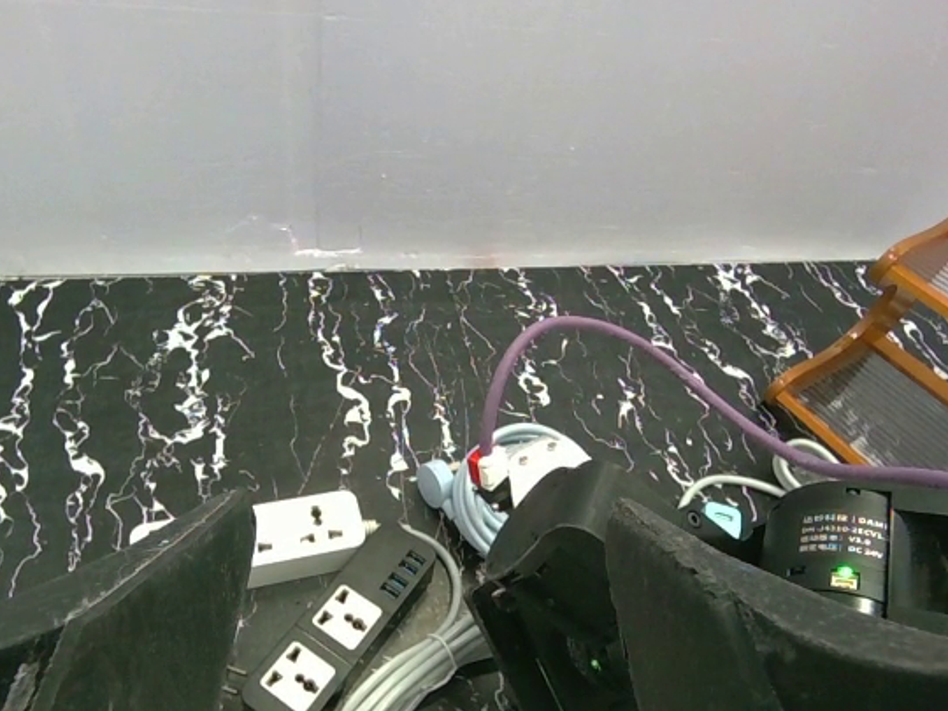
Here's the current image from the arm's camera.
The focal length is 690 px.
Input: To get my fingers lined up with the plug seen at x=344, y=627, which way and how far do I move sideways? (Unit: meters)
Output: left: 0.057 m
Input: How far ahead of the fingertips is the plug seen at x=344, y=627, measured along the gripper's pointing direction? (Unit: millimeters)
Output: 105 mm
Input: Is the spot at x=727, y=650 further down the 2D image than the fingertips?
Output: yes
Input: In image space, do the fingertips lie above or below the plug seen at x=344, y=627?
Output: above
